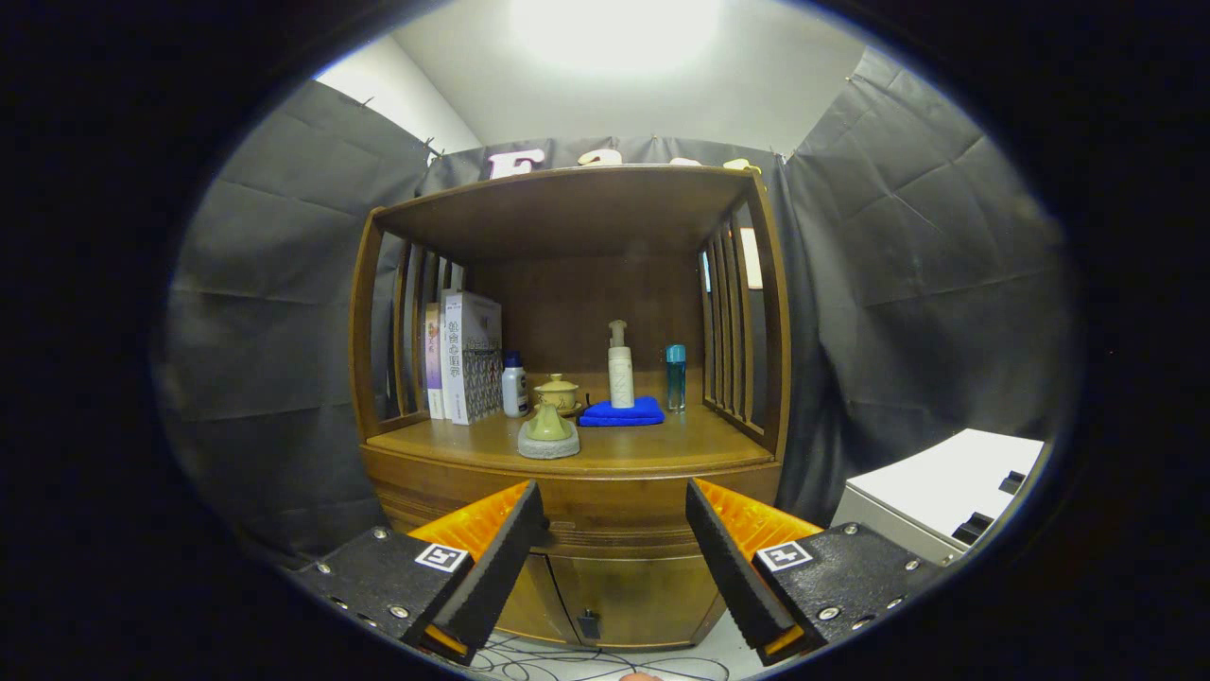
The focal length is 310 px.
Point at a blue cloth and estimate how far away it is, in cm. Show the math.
Location: (645, 414)
Edges: (582, 415), (660, 409)
Span in the image = √((660 − 582)² + (415 − 409)²) = 78 px
Real span ≈ 14.2 cm
Distance = focal length × real span / span in the image = 310 × 14.2 / 78 = 56.4 cm
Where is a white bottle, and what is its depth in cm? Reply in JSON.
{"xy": [619, 353], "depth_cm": 67.1}
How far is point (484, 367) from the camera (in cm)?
59.3
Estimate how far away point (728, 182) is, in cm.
33.6
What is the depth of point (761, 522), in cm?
9.1
